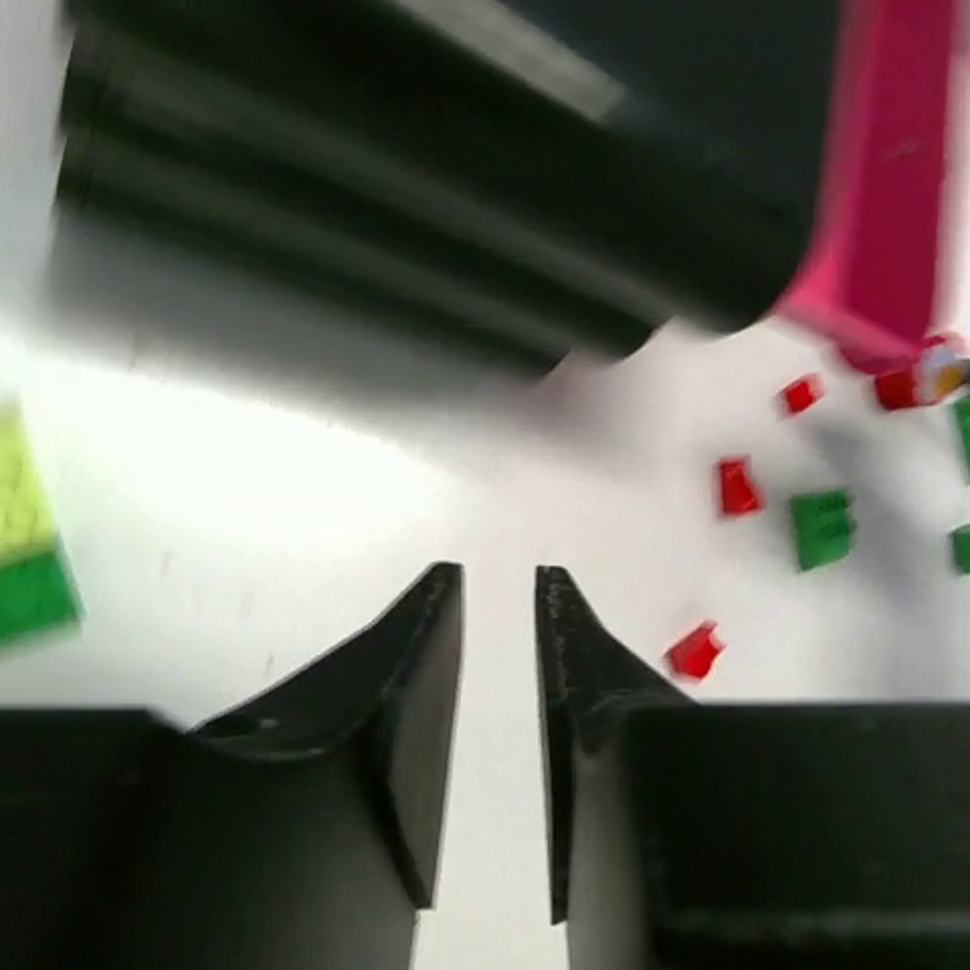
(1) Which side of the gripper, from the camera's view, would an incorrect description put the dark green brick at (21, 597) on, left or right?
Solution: Right.
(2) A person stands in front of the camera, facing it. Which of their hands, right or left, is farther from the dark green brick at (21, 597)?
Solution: Left.
